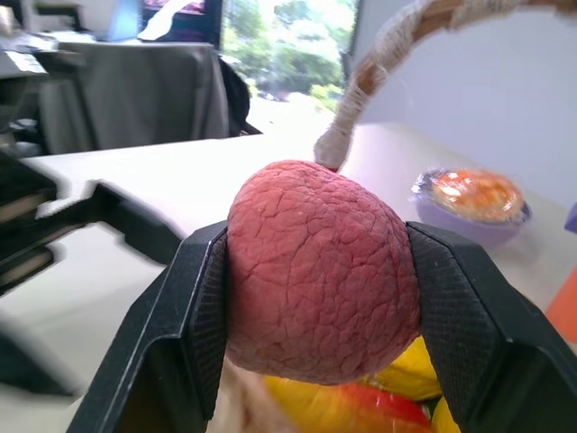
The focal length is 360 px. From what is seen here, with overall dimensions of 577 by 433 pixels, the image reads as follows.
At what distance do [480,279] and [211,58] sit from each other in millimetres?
952

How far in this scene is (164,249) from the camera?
0.568ft

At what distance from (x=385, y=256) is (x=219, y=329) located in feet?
0.133

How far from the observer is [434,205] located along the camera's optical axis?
0.422m

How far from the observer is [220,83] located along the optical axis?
0.933 meters

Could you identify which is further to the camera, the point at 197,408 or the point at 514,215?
the point at 514,215

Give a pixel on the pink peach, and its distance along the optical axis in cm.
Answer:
[319,271], 7.7 cm

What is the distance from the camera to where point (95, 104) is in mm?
870

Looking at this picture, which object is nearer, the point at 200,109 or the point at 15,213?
the point at 15,213

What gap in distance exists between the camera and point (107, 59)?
83.0cm

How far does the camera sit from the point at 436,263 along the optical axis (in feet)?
0.258

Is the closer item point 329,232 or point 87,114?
point 329,232

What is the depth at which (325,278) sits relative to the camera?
7.7 centimetres

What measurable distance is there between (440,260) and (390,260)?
11mm

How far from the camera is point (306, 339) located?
7.7 cm

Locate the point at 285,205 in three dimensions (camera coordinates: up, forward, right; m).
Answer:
(0.003, 0.085, 0.000)

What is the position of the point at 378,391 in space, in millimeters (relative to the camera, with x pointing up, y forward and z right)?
(-108, 220, 59)

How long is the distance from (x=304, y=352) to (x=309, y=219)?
0.029 metres
